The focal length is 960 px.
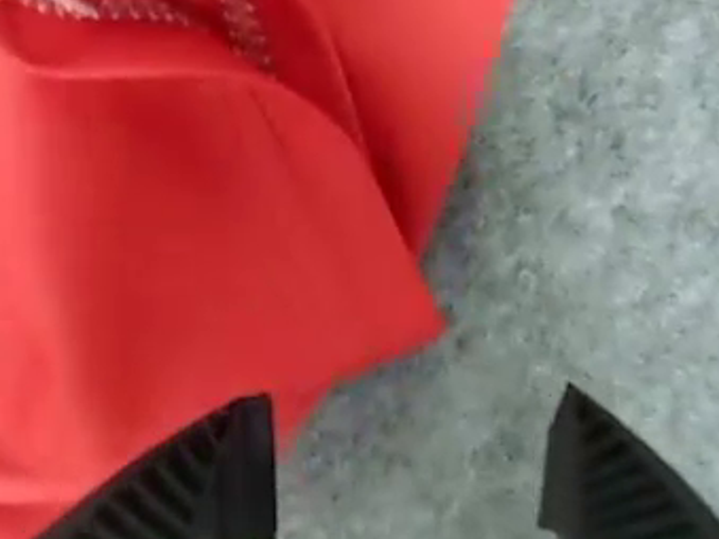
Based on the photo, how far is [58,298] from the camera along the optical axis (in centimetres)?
14.1

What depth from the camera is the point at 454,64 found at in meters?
0.154

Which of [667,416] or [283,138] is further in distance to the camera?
[667,416]

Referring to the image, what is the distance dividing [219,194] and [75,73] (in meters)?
0.032

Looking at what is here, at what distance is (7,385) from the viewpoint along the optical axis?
15.0cm

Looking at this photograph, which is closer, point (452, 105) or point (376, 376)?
point (452, 105)

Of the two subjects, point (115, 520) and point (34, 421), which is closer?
point (115, 520)

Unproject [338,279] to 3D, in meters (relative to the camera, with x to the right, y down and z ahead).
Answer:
(-0.003, 0.002, 0.155)

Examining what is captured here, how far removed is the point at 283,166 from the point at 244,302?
22 millimetres

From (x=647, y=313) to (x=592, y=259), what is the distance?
14 millimetres

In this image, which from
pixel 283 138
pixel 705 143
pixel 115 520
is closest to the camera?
pixel 115 520

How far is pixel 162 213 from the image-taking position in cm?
14.5

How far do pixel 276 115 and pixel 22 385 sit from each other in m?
0.058

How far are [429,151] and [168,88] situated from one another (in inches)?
1.77

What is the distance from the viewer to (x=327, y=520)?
0.187 meters

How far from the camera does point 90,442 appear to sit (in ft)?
0.480

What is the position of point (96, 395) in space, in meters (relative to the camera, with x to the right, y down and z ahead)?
(-0.040, 0.019, 0.145)

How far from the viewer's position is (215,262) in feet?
0.491

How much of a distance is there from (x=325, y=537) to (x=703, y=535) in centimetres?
10.2

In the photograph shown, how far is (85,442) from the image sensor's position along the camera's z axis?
0.146 meters

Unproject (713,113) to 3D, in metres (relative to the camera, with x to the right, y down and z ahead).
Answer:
(0.063, -0.028, 0.172)

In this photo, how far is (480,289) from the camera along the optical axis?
18.0cm

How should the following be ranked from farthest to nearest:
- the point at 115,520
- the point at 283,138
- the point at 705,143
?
the point at 705,143 > the point at 283,138 > the point at 115,520
